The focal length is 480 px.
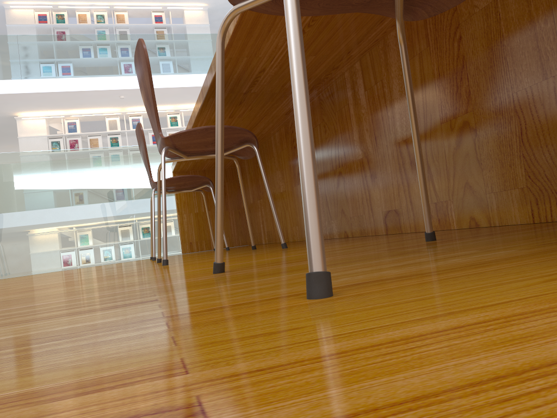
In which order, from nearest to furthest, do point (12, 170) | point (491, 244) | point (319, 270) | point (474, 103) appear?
point (319, 270)
point (491, 244)
point (474, 103)
point (12, 170)

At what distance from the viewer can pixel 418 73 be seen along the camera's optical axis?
4.07 ft

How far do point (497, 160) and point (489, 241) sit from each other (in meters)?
0.47

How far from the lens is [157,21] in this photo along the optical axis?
30.8 feet

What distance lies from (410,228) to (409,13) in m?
0.73

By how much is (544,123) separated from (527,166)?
0.09 meters

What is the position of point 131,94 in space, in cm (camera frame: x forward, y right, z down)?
(825, -252, -196)

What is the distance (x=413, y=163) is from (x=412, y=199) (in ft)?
0.33

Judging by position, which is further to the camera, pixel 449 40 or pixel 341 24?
pixel 341 24

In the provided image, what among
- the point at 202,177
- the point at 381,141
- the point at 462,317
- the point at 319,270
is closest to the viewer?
the point at 462,317

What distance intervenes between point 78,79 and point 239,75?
7.16 meters

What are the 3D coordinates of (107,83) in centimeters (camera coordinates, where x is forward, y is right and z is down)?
(788, -279, -205)

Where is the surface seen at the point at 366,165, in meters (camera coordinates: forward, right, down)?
(1.56, 0.28, -0.14)

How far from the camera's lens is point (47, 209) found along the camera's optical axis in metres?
3.03

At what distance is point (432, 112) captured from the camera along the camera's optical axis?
120 cm

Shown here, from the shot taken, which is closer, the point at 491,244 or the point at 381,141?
the point at 491,244

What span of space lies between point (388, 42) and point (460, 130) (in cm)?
40

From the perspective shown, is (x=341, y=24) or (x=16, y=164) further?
(x=16, y=164)

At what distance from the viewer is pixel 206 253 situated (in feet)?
7.42

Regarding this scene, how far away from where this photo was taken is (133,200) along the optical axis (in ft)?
10.6

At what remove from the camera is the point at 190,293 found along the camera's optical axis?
1.50 feet

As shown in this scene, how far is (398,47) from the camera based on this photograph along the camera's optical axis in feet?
4.30

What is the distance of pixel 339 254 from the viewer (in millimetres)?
772
